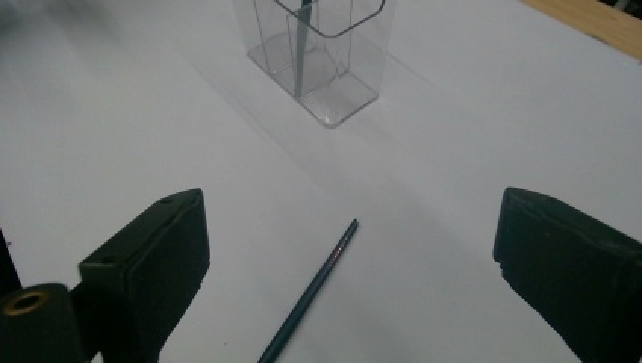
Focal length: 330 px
**Question:** Has the holder at (318, 52) got more than 300 mm of space between it and the camera?
**Answer:** No

**Question:** Has the brush at (312, 291) got more than 100 mm of space between it and the camera?
**Answer:** Yes

**Question:** Has the spot at (473, 88) got more than 600 mm of space between it and the camera?
**Answer:** No

**Question:** Has the spot at (333, 83) got more than 510 mm of space between it and the camera?
**Answer:** No

**Question:** Has the spot at (414, 203) got more than 500 mm of space between it and the camera?
**Answer:** No

